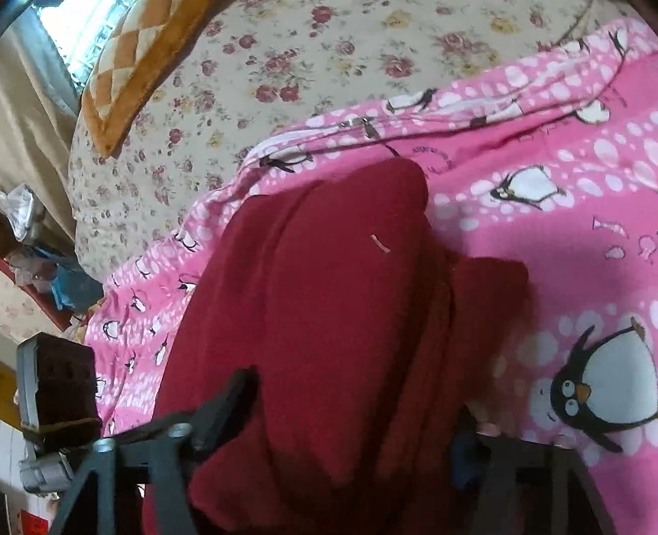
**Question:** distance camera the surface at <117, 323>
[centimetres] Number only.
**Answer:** 49.6

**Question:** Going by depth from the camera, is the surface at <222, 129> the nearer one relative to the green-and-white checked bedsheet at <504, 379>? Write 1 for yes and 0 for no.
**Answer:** no green-and-white checked bedsheet visible

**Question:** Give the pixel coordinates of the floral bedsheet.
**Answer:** <280, 69>

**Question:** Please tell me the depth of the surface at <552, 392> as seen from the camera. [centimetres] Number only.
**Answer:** 7.5

